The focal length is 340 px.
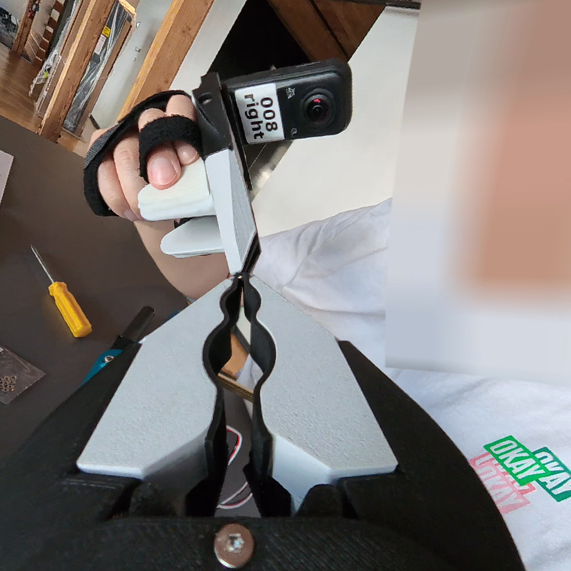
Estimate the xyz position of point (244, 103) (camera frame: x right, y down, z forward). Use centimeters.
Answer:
(-3.2, -12.9, 25.1)

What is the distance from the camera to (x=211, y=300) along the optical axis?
11.3 cm

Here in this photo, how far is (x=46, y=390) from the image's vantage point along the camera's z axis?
8.99 inches

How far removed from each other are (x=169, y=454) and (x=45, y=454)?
0.025 metres

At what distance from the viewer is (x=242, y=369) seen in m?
0.421

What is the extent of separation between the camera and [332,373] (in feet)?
0.281

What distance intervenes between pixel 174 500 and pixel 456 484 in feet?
0.182

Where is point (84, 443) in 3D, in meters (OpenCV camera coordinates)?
(-0.041, 0.032, 0.062)

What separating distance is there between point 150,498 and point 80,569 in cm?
1.4

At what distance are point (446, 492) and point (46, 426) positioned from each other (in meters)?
0.080

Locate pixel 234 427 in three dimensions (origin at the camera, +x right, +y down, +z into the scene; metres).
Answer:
(-0.056, 0.152, 0.341)

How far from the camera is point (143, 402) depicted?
72mm

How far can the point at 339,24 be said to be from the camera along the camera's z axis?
179.62 inches

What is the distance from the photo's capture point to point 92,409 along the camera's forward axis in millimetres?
69

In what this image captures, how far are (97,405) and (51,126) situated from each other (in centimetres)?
512.5

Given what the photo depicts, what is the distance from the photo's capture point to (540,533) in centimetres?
22.1

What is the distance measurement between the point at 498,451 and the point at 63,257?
18.32 inches

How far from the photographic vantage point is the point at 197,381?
7.9 cm
